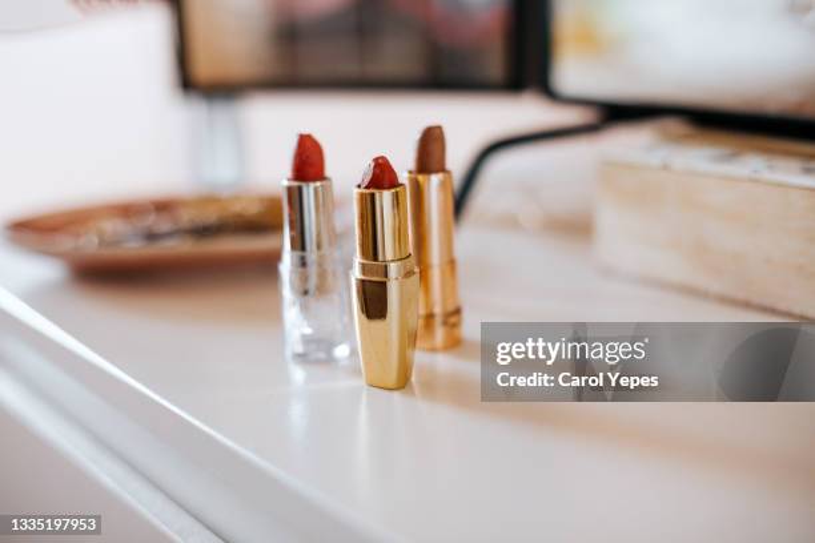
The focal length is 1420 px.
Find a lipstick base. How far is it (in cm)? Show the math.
Pixel: (386, 328)
Endpoints: (384, 278), (388, 389)
Apparent size = sqrt((388 - 384)**2 + (389 - 278)**2) = 111 px
Real size ~ 3.6 cm
Distance from the camera = focal length * real size / apparent size = 1420 * 3.6 / 111 = 46.1 cm
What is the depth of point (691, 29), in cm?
55.1
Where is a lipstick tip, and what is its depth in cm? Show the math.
Pixel: (308, 160)
Endpoints: (306, 135), (309, 180)
Apparent size = sqrt((309 - 306)**2 + (180 - 135)**2) = 45 px
Real size ~ 1.5 cm
Distance from the camera = focal length * real size / apparent size = 1420 * 1.5 / 45 = 47.3 cm
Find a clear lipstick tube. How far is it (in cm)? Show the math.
Pixel: (312, 276)
Endpoints: (305, 181), (318, 361)
Apparent size = sqrt((318 - 305)**2 + (361 - 181)**2) = 180 px
Real size ~ 6.2 cm
Distance from the camera = focal length * real size / apparent size = 1420 * 6.2 / 180 = 48.9 cm
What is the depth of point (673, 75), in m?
0.568
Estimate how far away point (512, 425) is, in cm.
43.3
